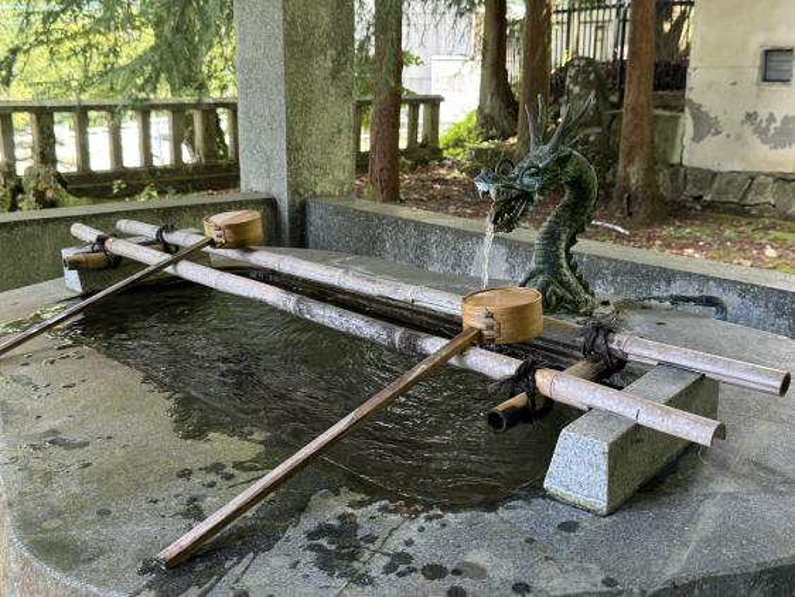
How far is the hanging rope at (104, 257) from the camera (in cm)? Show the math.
Endpoints: (103, 234), (103, 269)
Physical span ≈ 18.1 cm
Apparent span = 269 - 234 = 35 px
Focal length ≈ 810 px
Distance = focal length · physical span / apparent span = 810 · 18.1 / 35 = 418.9 cm
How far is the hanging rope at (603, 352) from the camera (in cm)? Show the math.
Endpoints: (603, 323), (603, 374)
Physical span ≈ 15.0 cm
Apparent span = 374 - 323 = 51 px
Distance = focal length · physical span / apparent span = 810 · 15.0 / 51 = 238.2 cm
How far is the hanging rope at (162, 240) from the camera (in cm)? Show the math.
Endpoints: (168, 224), (168, 252)
Physical span ≈ 14.0 cm
Apparent span = 252 - 224 = 28 px
Distance = focal length · physical span / apparent span = 810 · 14.0 / 28 = 405.0 cm
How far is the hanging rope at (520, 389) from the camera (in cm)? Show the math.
Endpoints: (486, 421), (552, 401)
Physical span ≈ 19.1 cm
Apparent span = √((552 - 486)² + (421 - 401)²) = 69 px
Distance = focal length · physical span / apparent span = 810 · 19.1 / 69 = 224.2 cm
